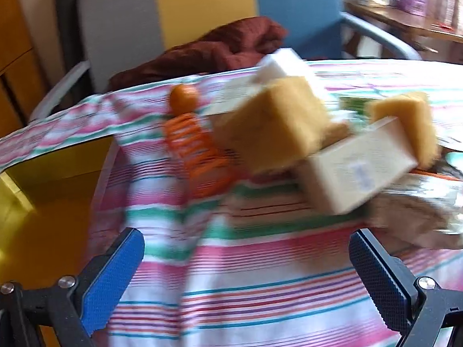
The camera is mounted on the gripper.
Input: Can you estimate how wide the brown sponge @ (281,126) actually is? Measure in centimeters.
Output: 5.8 centimeters
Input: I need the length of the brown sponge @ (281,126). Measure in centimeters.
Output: 8.4 centimeters
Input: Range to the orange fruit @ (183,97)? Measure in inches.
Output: 13.4 inches
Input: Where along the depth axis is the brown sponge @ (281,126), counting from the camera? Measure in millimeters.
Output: 175 millimeters
